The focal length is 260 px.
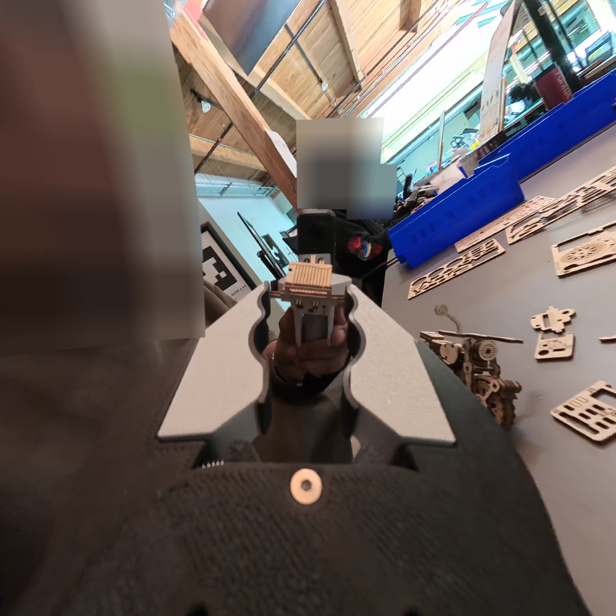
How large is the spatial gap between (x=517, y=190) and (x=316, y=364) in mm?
612

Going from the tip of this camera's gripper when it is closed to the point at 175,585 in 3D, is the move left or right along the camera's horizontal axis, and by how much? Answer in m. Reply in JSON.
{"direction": "left", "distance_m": 0.020}

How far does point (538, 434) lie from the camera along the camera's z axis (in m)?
0.16

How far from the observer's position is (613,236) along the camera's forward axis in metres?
0.27

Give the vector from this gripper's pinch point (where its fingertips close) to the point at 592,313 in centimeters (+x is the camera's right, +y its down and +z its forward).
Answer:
(23.1, 1.9, 5.7)

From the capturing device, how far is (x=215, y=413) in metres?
0.07

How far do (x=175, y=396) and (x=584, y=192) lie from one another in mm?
572

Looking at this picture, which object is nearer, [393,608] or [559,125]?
[393,608]

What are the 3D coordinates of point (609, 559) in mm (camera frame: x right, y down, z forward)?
(123, 103, 105)

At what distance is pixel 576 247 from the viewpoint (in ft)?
0.96

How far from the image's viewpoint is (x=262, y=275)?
470.1 cm

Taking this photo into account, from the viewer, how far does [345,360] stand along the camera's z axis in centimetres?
28.0

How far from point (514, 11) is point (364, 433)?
1490 millimetres

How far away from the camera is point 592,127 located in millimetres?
656

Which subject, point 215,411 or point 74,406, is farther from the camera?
point 74,406

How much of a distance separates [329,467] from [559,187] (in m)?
0.70

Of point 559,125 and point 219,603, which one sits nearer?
point 219,603

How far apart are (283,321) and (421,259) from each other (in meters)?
0.52

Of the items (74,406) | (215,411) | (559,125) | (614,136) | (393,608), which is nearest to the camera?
(393,608)

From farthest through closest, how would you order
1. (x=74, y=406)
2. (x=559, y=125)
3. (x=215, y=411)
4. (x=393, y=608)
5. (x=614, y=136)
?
(x=559, y=125), (x=614, y=136), (x=74, y=406), (x=215, y=411), (x=393, y=608)

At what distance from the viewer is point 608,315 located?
199mm

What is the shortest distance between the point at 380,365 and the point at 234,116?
2458mm

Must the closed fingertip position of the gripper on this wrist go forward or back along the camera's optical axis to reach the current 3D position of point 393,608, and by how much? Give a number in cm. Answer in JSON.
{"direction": "back", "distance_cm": 11.6}

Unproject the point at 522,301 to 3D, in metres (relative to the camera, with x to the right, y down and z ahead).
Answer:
(0.231, -0.007, 0.279)

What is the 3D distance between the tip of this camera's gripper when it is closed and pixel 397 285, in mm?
526

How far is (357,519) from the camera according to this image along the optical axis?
0.150 feet

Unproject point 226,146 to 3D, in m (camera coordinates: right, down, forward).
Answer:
(-1.435, -2.851, 4.561)
